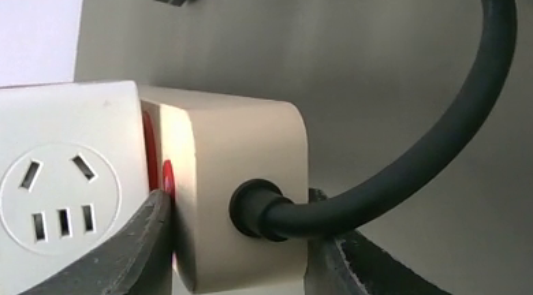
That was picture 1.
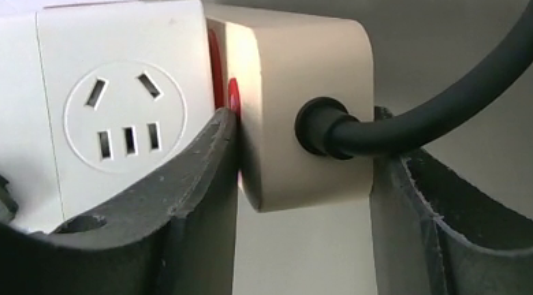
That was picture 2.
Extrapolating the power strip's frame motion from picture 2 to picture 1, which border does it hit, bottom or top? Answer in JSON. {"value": "bottom"}
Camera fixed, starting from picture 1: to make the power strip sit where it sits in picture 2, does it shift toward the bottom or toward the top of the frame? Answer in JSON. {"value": "toward the top"}
